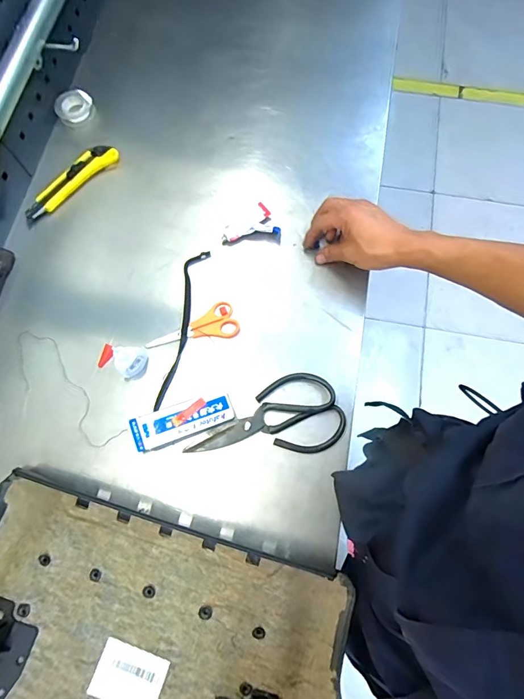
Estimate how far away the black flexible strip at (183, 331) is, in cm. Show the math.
Opposite edges: (199, 254), (156, 411)
Physical size parallel to the image plane: about 22.0 cm
Size in pixels = sqrt((199 - 156)^2 + (411 - 254)^2) = 163 px
Focal length: about 390 px
Distance = focal length * physical size / size in pixels = 390 * 22.0 / 163 = 52.6 cm
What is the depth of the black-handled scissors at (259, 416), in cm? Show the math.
Opposite edges: (188, 446), (329, 447)
Physical size parallel to the image plane: about 18.2 cm
Size in pixels = sqrt((329 - 188)^2 + (447 - 446)^2) = 141 px
Distance = focal length * physical size / size in pixels = 390 * 18.2 / 141 = 50.3 cm
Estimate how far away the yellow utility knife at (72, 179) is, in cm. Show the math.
Opposite edges: (25, 216), (115, 148)
Physical size parallel to the image plane: about 16.9 cm
Size in pixels = sqrt((115 - 25)^2 + (216 - 148)^2) = 113 px
Distance = focal length * physical size / size in pixels = 390 * 16.9 / 113 = 58.3 cm
